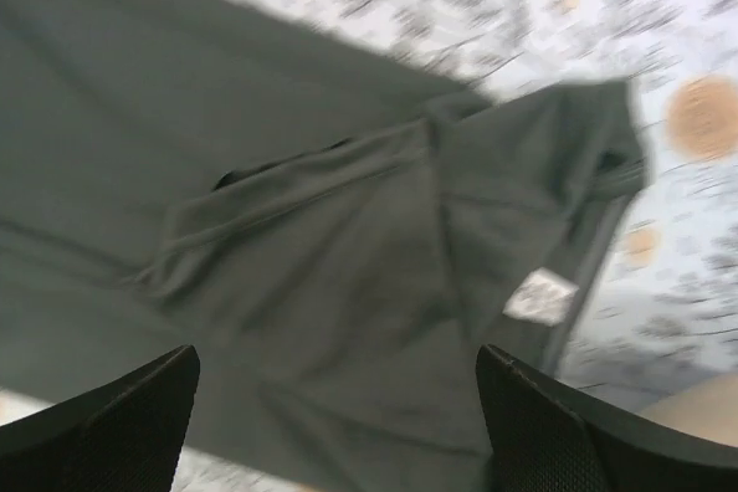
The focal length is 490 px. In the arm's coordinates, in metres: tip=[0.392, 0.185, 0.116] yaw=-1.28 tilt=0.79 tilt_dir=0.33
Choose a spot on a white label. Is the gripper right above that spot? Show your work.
White label: at (541, 296)
Spot straight below the gripper: (346, 314)
Offset right in the image: about 0.099 m
Offset up in the image: about 0.010 m
Image right, in the arm's axes = (cos(yaw), sin(yaw)) = (cos(-1.28), sin(-1.28)) = (0.287, -0.958)
Image up, in the arm's axes = (-sin(yaw), cos(yaw)) = (0.958, 0.287)
Move = offset right * image right + offset up * image up = 0.099 * (0.287, -0.958) + 0.010 * (0.958, 0.287) = (0.038, -0.092) m
New position = tip + move = (0.392, 0.185) + (0.038, -0.092) = (0.430, 0.093) m
Distance to move = sqrt(0.038^2 + (-0.092)^2) = 0.100 m
Lined up (within 0.02 m)? 0.100 >= 0.02, so no
